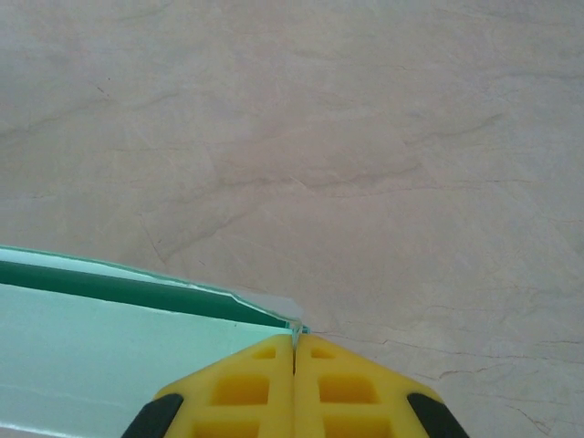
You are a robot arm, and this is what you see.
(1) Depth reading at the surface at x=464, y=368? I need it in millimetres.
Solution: 204 mm
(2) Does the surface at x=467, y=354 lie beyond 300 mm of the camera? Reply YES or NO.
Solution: NO
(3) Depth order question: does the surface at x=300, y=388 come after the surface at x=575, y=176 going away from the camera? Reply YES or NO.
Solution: NO
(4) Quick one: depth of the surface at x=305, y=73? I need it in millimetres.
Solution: 329 mm
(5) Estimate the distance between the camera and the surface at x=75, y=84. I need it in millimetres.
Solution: 321 mm
